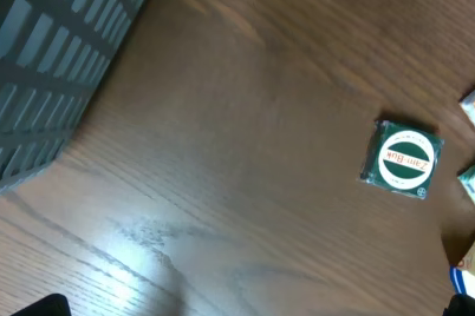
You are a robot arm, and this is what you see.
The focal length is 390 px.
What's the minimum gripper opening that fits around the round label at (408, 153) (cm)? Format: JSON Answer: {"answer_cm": 5.4}
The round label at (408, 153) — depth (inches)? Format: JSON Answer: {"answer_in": 14.3}
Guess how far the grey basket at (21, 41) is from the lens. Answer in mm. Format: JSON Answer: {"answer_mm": 173}
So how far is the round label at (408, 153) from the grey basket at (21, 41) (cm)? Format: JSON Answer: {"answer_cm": 31.7}
